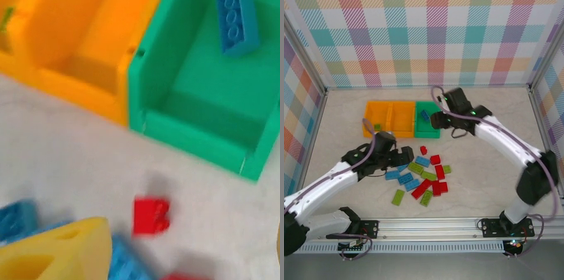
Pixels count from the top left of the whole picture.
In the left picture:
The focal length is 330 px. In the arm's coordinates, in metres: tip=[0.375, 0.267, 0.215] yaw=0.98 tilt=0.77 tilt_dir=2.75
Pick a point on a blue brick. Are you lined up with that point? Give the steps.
Blue brick: pixel (237, 17)
Where the gripper would land if lowered straight down: (236, 216)
Error right in the picture ≈ 0.011 m
Error up in the picture ≈ 0.171 m
Picture right, in the arm's axes = (cos(yaw), sin(yaw)) = (cos(0.98), sin(0.98)) = (0.557, 0.830)
Picture up, in the arm's axes = (-sin(yaw), cos(yaw)) = (-0.830, 0.557)
Move = error right × picture right + error up × picture up = 0.011 × (0.557, 0.830) + 0.171 × (-0.830, 0.557) = (-0.136, 0.104) m
New position = tip + move = (0.375, 0.267) + (-0.136, 0.104) = (0.239, 0.371) m
Distance to move = √((-0.136)² + 0.104²) = 0.171 m
Lined up (within 0.02 m)? 0.171 ≥ 0.02, so no
